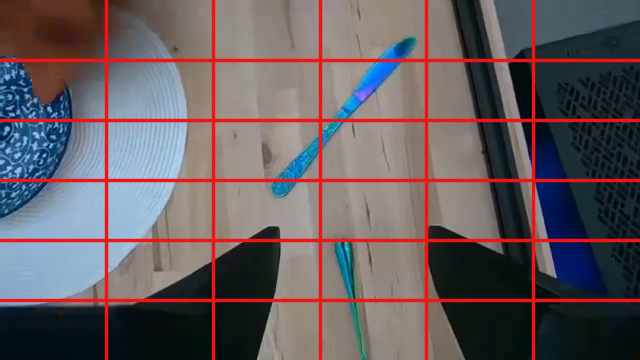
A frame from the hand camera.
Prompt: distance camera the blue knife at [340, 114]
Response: 13.5 in.

